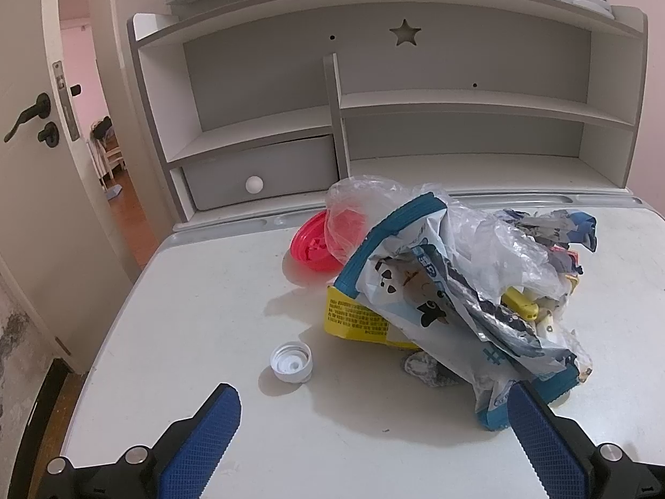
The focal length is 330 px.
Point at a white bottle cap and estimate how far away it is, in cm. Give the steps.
Pixel: (291, 362)
Edge pixels: (269, 362), (313, 362)
Apparent size = 313 - 269 = 44 px
Actual size: about 3.2 cm
Depth = focal length * actual size / apparent size = 330 * 3.2 / 44 = 24.0 cm
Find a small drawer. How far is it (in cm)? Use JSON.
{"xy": [261, 173], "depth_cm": 42.0}
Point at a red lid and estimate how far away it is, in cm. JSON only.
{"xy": [310, 250], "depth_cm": 33.4}
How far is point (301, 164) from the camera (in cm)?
41.7
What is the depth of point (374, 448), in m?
0.19
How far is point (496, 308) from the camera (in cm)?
16.1
